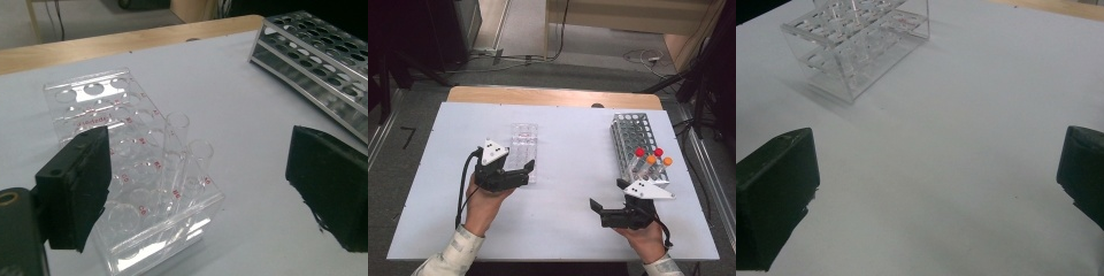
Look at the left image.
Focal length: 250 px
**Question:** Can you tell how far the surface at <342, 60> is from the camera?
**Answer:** 32.6 cm.

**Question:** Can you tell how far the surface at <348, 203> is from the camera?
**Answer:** 7.4 cm.

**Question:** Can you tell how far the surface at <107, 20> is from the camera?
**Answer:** 192.1 cm.

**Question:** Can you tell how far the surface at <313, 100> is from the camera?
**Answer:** 35.7 cm.

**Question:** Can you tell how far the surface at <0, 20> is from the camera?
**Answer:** 170.1 cm.

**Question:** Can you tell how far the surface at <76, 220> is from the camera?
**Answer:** 6.6 cm.

